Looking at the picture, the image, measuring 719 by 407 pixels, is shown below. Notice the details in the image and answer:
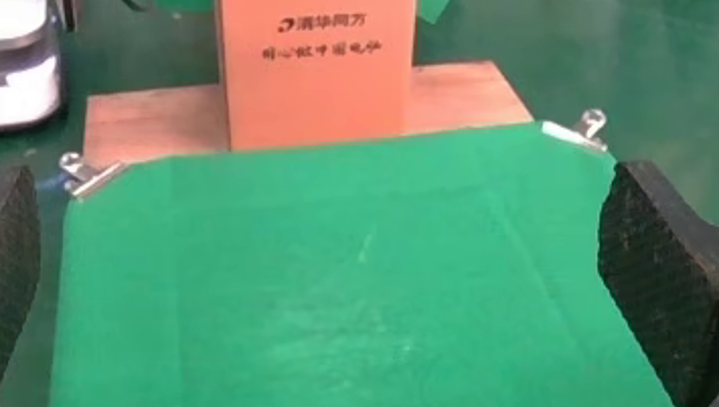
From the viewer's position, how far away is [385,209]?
945 mm

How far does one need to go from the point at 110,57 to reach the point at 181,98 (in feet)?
1.204

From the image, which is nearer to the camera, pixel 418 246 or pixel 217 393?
pixel 217 393

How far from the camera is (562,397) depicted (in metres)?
0.760

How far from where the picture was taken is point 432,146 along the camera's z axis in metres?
1.038

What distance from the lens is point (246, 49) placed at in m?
1.795

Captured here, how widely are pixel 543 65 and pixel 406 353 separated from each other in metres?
1.968

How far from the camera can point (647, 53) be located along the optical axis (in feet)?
8.798

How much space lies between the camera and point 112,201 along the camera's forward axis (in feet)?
3.077

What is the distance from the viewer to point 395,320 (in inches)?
32.28

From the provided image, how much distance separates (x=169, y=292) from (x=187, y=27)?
76.65 inches

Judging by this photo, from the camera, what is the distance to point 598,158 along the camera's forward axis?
1.025 meters

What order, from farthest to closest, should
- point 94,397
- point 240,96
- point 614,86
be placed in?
point 614,86
point 240,96
point 94,397

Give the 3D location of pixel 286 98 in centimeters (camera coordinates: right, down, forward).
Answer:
(-16.0, -22.8, 188.9)

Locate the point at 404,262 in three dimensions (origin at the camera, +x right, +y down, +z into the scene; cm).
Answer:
(4.1, 5.6, 88.2)

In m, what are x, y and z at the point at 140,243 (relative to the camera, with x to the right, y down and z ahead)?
(-0.223, 0.041, 0.884)

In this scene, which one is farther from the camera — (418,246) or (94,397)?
(418,246)

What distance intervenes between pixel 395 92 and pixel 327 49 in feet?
0.636

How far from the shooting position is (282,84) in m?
1.863

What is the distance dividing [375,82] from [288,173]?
0.955 m

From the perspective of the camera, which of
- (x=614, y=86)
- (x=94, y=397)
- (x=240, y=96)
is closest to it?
(x=94, y=397)

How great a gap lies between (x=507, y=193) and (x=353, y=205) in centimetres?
16.7

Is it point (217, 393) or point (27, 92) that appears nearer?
point (217, 393)
